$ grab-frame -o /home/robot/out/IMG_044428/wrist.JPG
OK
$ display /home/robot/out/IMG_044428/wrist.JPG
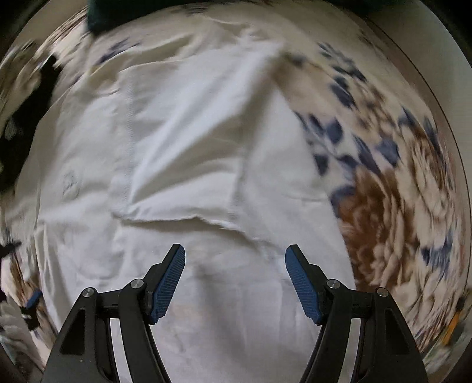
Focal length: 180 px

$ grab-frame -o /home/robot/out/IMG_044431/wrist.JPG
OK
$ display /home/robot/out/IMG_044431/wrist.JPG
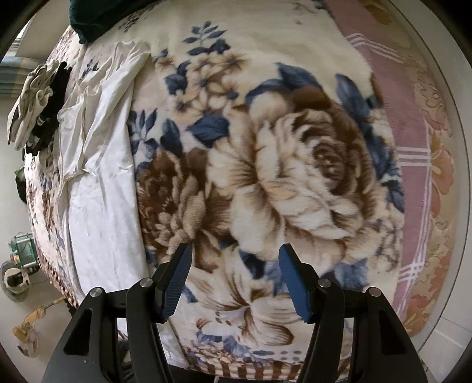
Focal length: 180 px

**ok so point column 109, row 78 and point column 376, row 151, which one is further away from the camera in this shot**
Probably point column 109, row 78.

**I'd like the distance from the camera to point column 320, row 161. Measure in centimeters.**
Maybe 16.8 centimeters.

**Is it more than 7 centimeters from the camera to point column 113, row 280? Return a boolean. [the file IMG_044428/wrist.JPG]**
True

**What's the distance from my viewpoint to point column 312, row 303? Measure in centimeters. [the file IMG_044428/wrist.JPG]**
7.0 centimeters from the camera.

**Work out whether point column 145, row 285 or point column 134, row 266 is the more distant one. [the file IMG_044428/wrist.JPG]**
My answer is point column 134, row 266.

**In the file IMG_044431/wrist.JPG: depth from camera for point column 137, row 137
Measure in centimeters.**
The camera is 22.5 centimeters from point column 137, row 137.

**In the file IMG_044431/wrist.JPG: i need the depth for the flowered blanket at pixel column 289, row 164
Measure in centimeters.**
17.9 centimeters.

